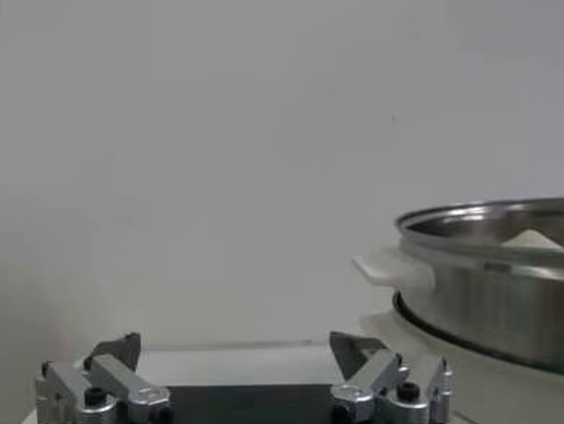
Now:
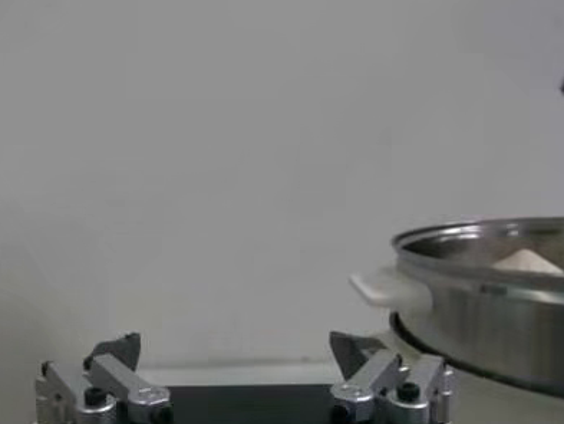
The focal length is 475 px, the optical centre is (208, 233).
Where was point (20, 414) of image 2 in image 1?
[20, 400]
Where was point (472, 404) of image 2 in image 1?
[474, 383]
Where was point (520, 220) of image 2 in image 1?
[526, 201]
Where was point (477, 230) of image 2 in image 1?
[482, 212]
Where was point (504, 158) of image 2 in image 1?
[510, 140]
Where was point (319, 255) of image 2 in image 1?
[322, 238]
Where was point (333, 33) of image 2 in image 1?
[338, 13]
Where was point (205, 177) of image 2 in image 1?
[208, 160]
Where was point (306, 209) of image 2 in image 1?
[309, 192]
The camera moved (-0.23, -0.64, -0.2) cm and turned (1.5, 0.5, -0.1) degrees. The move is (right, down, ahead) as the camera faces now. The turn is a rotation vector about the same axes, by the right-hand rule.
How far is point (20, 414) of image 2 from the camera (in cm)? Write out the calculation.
Match in image 1: (20, 400)
Lens distortion: small
Corrected for the turn = (20, 400) rotated by (-1.5, -0.5, 0.1) degrees = (13, 414)
Disparity in x = 13 - 20 = -7 px, too small to triangulate
Depth by eye ~ 77.4 cm
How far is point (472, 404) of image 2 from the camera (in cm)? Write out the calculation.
Match in image 1: (474, 383)
Lens distortion: small
Corrected for the turn = (474, 383) rotated by (-1.5, -0.5, 0.1) degrees = (471, 396)
Disparity in y = 396 - 404 = -8 px, too small to triangulate
Depth by eye ~ 30.7 cm
